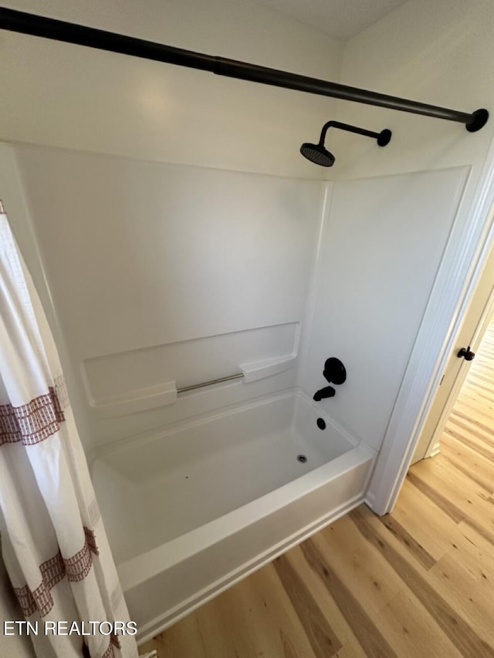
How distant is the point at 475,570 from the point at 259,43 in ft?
8.80

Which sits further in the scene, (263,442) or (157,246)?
(263,442)

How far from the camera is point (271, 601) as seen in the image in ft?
3.88

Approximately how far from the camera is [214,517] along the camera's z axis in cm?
151

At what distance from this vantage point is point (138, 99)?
1023 millimetres

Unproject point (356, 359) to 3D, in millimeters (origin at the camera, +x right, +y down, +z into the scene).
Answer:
(634, 175, 1533)

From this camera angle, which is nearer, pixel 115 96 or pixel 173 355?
pixel 115 96

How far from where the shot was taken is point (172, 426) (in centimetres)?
166

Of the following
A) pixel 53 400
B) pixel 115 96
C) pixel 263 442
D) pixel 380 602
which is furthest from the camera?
pixel 263 442

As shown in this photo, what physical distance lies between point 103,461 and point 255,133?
6.15 ft

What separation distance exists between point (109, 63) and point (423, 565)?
2.58m

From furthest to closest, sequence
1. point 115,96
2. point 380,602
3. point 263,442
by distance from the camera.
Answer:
point 263,442, point 380,602, point 115,96

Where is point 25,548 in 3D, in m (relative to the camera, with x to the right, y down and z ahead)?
(-0.49, 0.49, 0.59)

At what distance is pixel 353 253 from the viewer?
1454 mm

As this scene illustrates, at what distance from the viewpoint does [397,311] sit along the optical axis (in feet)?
4.16

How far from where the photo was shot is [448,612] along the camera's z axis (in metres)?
1.17

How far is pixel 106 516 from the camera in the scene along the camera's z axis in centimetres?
132

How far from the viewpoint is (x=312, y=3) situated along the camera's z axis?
1.07 metres

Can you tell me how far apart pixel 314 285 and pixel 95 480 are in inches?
66.5

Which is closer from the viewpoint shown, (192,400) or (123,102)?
(123,102)

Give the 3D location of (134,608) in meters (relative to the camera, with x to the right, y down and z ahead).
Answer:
(-0.42, 1.04, 0.99)

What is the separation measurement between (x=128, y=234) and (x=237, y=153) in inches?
25.0

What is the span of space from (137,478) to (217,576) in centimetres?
70
